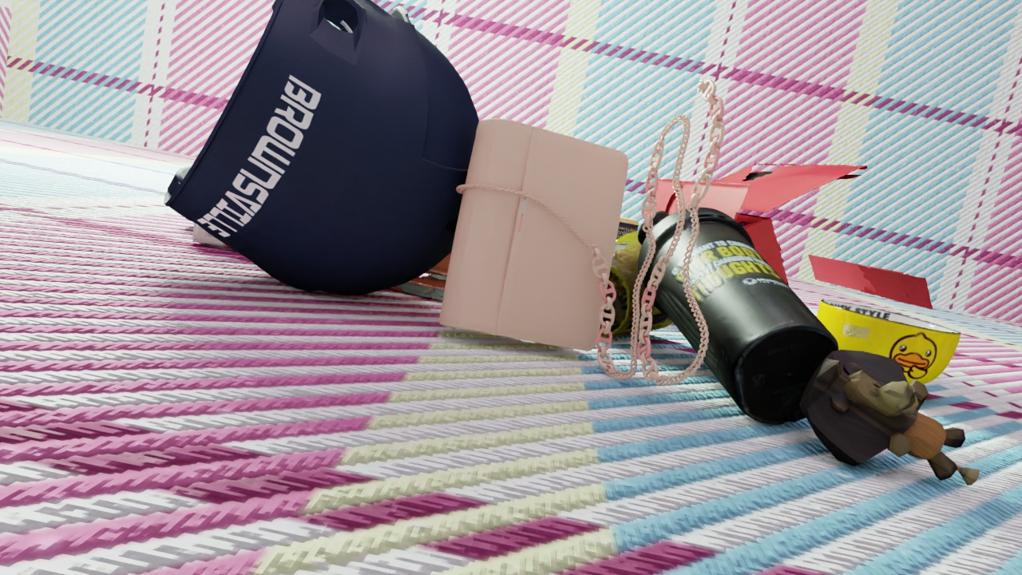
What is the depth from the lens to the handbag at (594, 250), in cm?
49.1
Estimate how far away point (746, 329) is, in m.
0.49
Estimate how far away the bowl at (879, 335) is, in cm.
66.9
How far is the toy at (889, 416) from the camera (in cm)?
41.0
